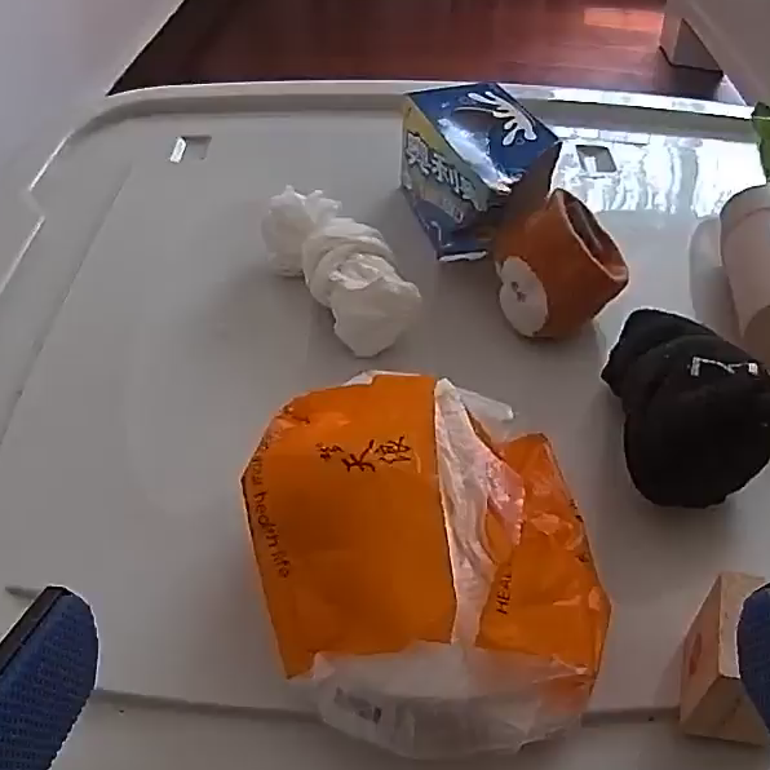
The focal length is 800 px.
From the camera's view, the white bin lid is on which side of the orange tissue pack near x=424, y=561: left or right? left
Someone named the side of the orange tissue pack that the white bin lid is on and got it right. Which side did they name, right or left? left
If a printer prints this photo starting from its bottom edge, which of the orange tissue pack or the white bin lid gets printed first? the orange tissue pack
If the camera were focused on the white bin lid, would switching to the orange tissue pack mean focusing nearer? yes
If a depth image from this camera shows near things brighter, would the orange tissue pack appear brighter than the white bin lid? yes
If pixels are streamed from the bottom row upward, does the white bin lid arrive before the orange tissue pack? no
